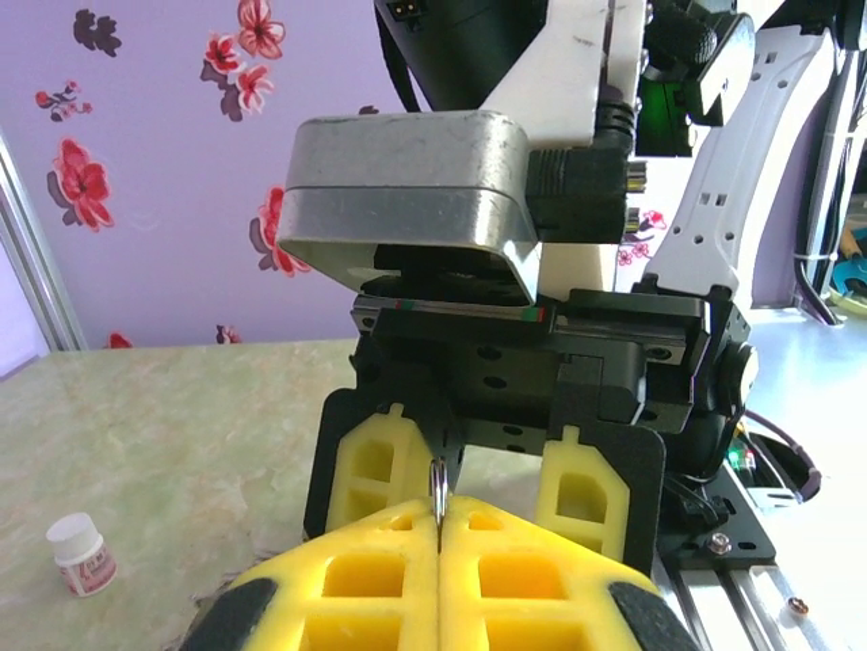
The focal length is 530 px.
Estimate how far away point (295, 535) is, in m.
0.397
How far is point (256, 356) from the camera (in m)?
0.682
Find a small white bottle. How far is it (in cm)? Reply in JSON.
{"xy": [83, 556], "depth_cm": 35.1}
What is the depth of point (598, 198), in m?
0.086
